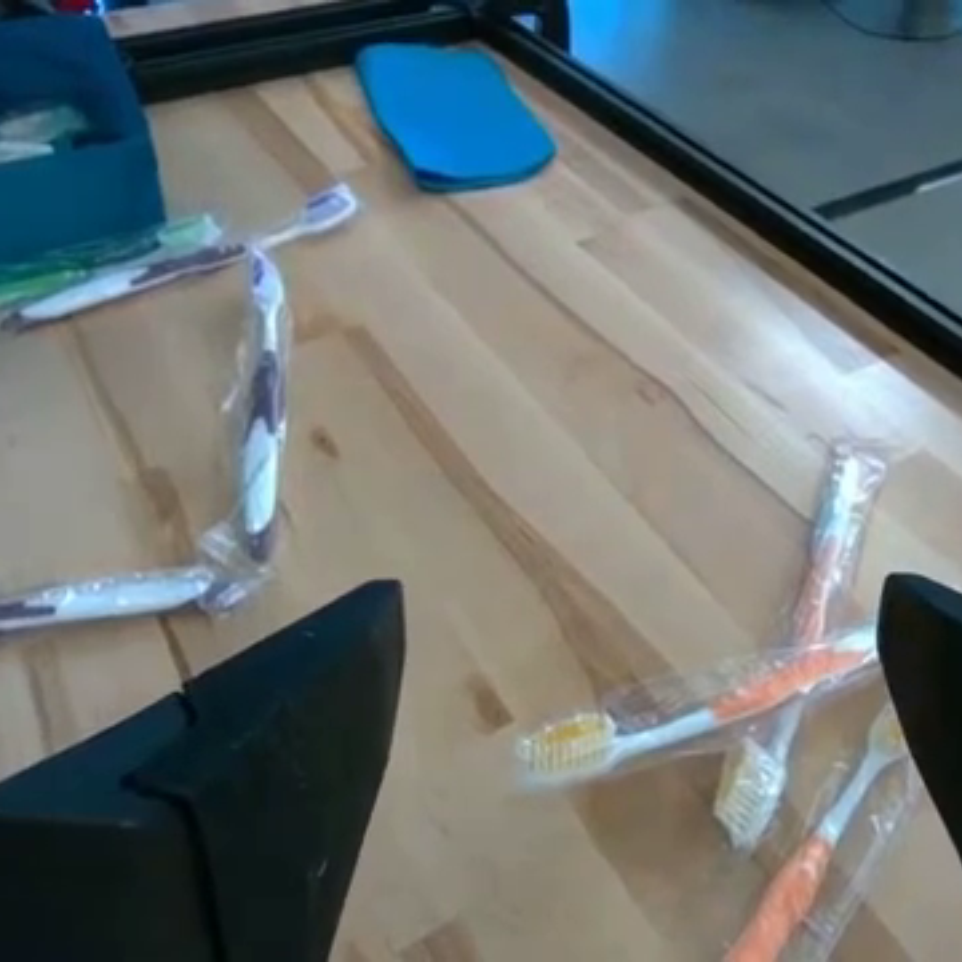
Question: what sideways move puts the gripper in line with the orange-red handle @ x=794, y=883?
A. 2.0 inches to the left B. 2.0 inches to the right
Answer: B

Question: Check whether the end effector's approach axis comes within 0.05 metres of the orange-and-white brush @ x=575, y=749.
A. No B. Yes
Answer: A

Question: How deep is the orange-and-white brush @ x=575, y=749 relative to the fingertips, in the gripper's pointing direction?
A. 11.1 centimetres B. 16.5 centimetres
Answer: A

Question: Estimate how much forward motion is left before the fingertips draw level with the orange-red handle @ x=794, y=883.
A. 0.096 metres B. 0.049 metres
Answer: A

